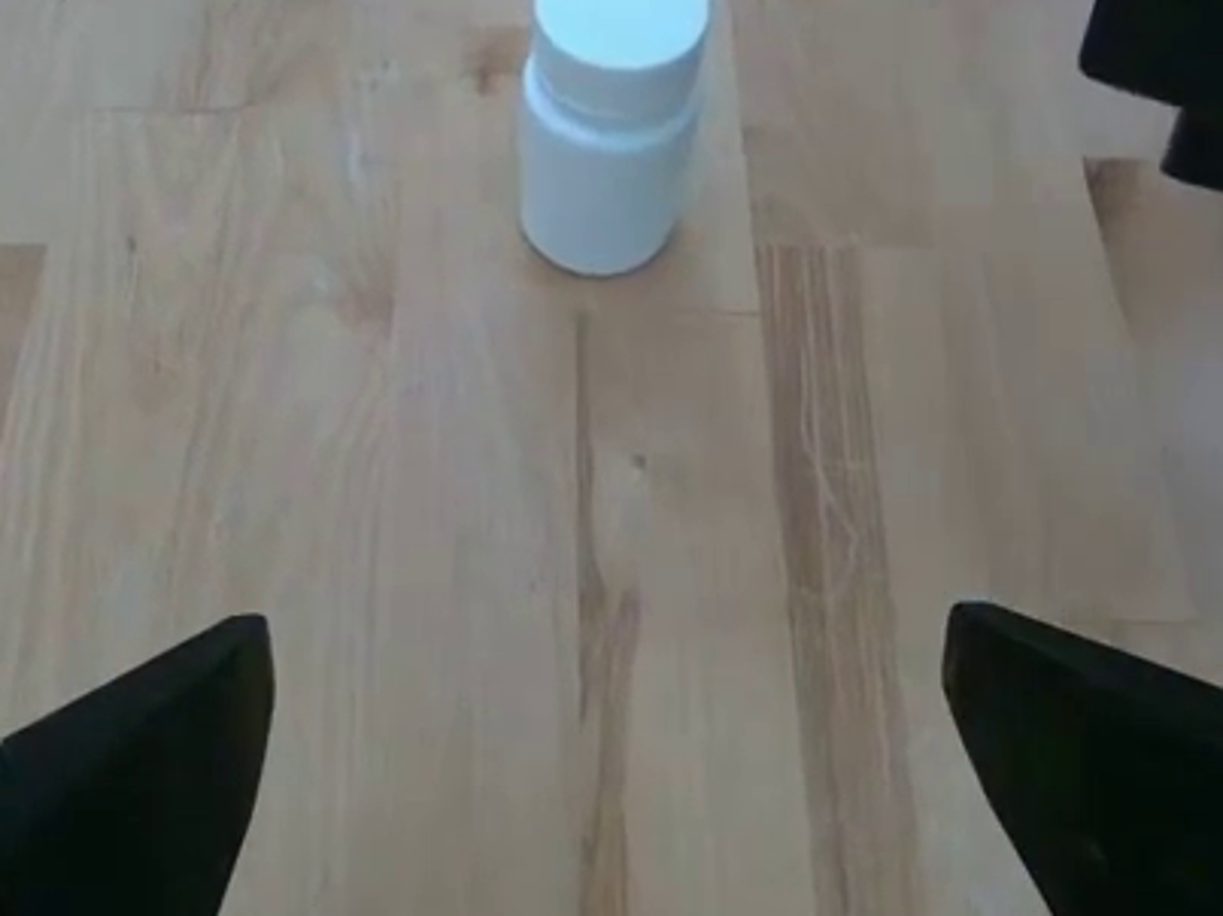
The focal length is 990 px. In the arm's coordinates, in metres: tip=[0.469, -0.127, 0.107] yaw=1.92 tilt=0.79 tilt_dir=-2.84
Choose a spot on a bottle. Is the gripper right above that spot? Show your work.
Bottle: at (620, 13)
Spot straight below the gripper: (539, 778)
Gap right in the image ≈ 0.013 m
Gap up in the image ≈ 0.138 m
Image right, in the arm's axes = (cos(yaw), sin(yaw)) = (cos(1.92), sin(1.92)) = (-0.342, 0.940)
Image up, in the arm's axes = (-sin(yaw), cos(yaw)) = (-0.940, -0.342)
Move = gap right × image right + gap up × image up = 0.013 × (-0.342, 0.940) + 0.138 × (-0.940, -0.342) = (-0.134, -0.035) m
Goal = tip + move = (0.469, -0.127) + (-0.134, -0.035) = (0.335, -0.162) m
Length of the move = √((-0.134)² + (-0.035)²) = 0.138 m
Lined up (within 0.02 m)? 0.138 ≥ 0.02, so no
